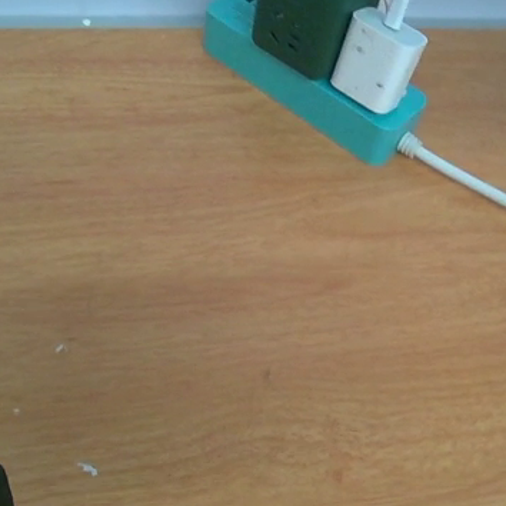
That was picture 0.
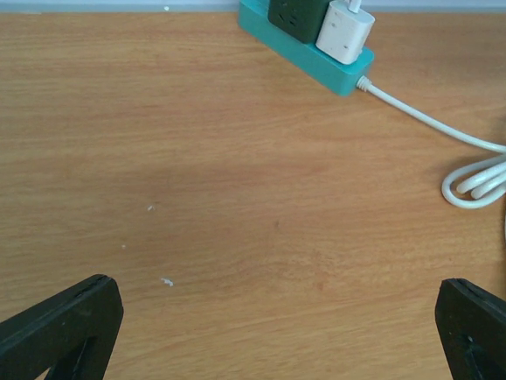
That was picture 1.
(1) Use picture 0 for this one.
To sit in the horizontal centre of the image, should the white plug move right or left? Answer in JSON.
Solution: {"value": "left"}
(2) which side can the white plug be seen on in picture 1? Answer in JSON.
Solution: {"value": "right"}
